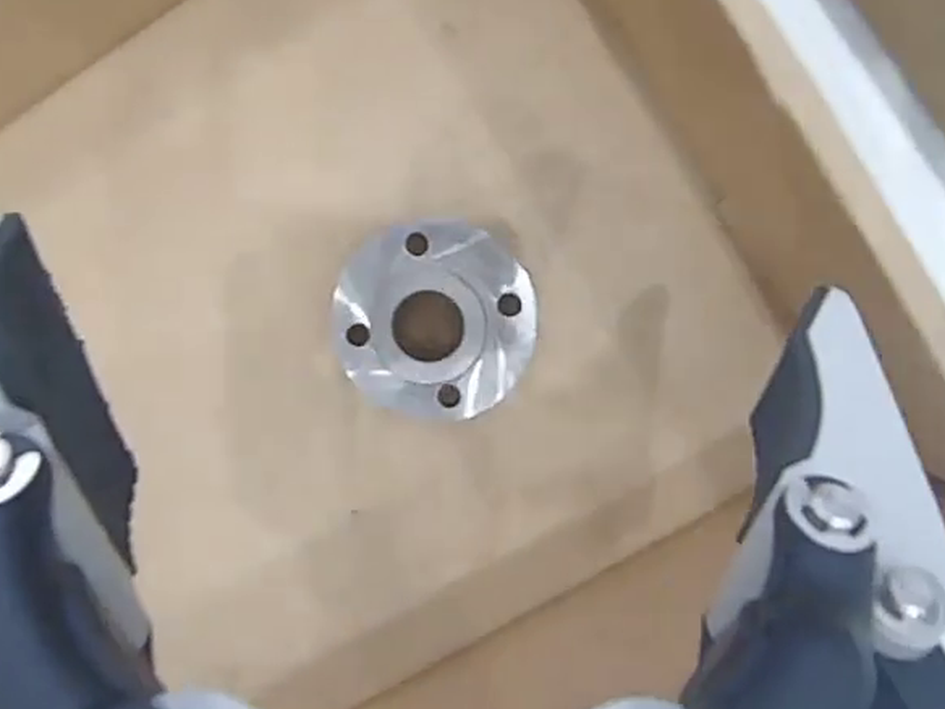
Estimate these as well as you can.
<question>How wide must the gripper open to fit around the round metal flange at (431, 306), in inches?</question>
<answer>2.2 inches</answer>
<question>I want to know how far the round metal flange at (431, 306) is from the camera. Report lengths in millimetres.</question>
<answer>198 millimetres</answer>
